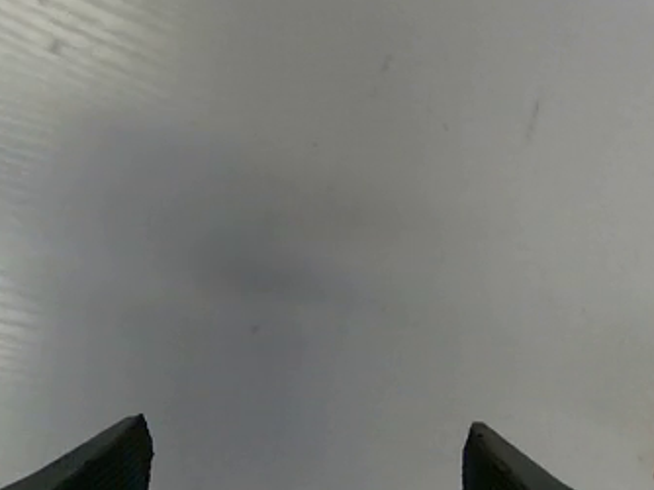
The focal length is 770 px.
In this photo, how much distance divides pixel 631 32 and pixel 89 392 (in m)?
0.250

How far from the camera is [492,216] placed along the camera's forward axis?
0.308 meters

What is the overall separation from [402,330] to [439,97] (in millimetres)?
90

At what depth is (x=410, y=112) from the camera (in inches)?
11.47

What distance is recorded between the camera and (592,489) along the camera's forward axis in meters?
0.348

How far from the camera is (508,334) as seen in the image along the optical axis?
320mm

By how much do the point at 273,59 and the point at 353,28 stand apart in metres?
0.031

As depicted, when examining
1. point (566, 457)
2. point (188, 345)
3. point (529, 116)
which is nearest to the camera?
point (188, 345)

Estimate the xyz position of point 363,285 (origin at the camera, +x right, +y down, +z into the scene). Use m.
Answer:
(0.014, 0.016, 0.297)

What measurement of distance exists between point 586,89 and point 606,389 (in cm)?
13.1

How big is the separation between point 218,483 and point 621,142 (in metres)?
0.214

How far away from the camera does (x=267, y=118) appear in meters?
0.277

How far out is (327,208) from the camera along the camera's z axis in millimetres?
289

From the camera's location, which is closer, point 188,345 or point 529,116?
point 188,345

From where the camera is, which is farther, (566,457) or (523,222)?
(566,457)

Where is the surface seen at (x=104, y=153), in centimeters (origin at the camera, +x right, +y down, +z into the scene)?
(-7.5, -3.0, 26.3)

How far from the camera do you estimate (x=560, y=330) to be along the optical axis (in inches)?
12.86

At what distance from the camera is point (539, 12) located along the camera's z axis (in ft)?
0.982

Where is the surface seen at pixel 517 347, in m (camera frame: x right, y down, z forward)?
(0.081, 0.044, 0.322)

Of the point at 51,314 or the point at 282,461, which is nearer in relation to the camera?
the point at 51,314

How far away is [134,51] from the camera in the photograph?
26.1cm

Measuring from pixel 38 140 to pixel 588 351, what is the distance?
9.34 inches

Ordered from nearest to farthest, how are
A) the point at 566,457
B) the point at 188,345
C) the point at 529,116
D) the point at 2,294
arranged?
the point at 2,294 < the point at 188,345 < the point at 529,116 < the point at 566,457
